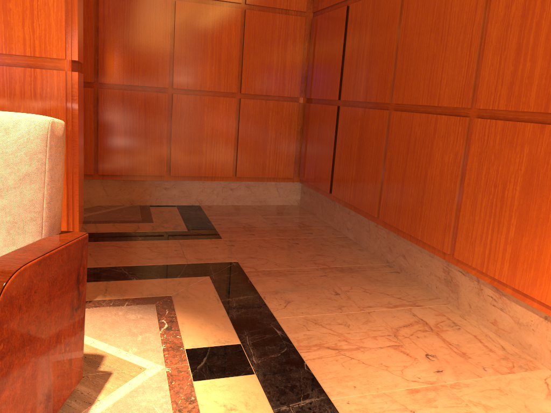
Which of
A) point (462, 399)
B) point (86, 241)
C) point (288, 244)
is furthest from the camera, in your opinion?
point (288, 244)

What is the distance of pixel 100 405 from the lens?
5.34 ft

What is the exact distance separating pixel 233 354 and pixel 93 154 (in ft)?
9.21

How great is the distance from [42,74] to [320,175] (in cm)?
271

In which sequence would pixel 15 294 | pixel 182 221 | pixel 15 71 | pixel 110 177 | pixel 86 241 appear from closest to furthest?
pixel 15 294 → pixel 86 241 → pixel 15 71 → pixel 182 221 → pixel 110 177

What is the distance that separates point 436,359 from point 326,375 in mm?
530

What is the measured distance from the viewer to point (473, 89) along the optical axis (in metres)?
2.48

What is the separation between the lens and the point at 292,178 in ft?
15.9

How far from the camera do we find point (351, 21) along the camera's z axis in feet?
12.3

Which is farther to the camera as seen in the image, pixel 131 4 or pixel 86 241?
pixel 131 4

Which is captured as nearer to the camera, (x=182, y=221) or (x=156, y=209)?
(x=182, y=221)

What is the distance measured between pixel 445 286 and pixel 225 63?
2772mm

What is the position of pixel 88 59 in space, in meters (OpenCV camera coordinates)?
(-1.58, -1.08, 4.03)

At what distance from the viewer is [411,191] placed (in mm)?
2972

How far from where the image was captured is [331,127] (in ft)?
13.4

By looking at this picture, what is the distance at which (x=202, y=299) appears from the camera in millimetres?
2523

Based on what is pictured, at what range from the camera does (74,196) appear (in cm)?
218

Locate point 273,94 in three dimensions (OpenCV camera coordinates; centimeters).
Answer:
(-2, -89, 458)

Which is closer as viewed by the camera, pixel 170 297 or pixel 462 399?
pixel 462 399

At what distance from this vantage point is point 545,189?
2.04 m

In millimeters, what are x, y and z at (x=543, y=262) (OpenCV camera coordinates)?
(1149, 320, 2042)

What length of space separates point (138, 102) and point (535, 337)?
3464 millimetres

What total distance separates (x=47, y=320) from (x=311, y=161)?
3.34 meters
